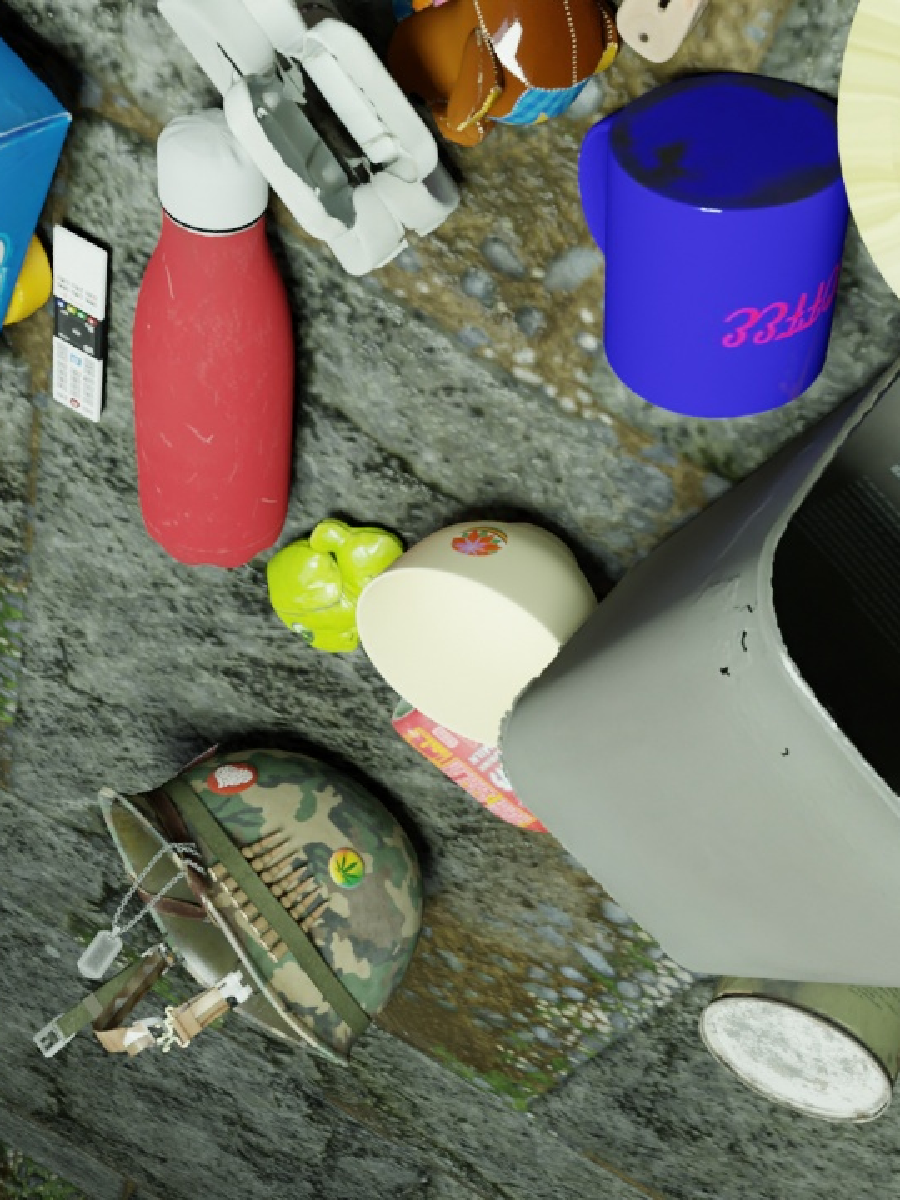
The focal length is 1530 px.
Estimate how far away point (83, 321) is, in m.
0.76
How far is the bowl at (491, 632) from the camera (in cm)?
72.1
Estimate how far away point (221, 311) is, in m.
0.65
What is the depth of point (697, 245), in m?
0.49
